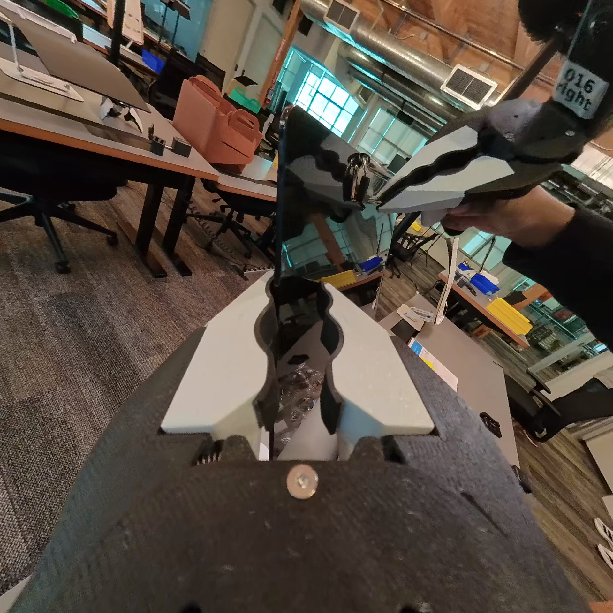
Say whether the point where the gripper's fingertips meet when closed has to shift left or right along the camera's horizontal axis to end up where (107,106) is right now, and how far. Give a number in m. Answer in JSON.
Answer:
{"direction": "left", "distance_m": 0.818}

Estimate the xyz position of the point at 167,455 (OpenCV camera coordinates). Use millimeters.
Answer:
(-31, 33, 58)

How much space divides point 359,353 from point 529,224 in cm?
27.9

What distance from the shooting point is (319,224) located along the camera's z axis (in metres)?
0.134

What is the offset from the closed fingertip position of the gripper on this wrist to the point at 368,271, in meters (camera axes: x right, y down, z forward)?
(0.047, -0.012, 0.042)

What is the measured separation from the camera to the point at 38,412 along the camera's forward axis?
931 millimetres

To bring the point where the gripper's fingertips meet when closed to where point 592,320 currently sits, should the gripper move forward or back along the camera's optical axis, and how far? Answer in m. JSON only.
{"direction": "forward", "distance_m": 0.135}

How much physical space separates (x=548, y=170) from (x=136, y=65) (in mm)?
4125

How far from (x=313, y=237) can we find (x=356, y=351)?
69 millimetres

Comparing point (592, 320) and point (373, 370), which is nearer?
point (373, 370)

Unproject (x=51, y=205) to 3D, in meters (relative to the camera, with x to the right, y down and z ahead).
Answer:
(-1.323, -0.523, 1.337)

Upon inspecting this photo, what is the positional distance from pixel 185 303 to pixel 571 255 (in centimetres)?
175.2

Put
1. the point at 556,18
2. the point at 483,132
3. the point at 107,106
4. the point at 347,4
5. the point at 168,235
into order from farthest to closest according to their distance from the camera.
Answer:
1. the point at 347,4
2. the point at 168,235
3. the point at 107,106
4. the point at 556,18
5. the point at 483,132

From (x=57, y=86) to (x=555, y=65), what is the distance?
18.089 ft

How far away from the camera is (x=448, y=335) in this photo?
1661 millimetres

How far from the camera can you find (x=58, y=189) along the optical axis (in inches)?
45.34

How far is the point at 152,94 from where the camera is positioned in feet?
8.019

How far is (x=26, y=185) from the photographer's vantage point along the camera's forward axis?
3.538 ft

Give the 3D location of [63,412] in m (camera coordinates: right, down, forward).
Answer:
(-0.915, 0.397, 0.968)

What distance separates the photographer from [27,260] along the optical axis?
51.41 inches

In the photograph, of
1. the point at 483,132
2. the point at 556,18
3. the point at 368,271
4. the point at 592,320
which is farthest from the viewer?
the point at 556,18

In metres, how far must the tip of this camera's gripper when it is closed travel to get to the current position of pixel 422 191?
0.130

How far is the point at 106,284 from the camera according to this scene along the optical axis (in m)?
1.450

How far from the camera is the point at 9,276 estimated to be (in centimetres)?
120.7

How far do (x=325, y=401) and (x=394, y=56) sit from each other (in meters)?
6.135

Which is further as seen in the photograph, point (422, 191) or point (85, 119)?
point (85, 119)

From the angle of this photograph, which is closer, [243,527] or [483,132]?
[243,527]
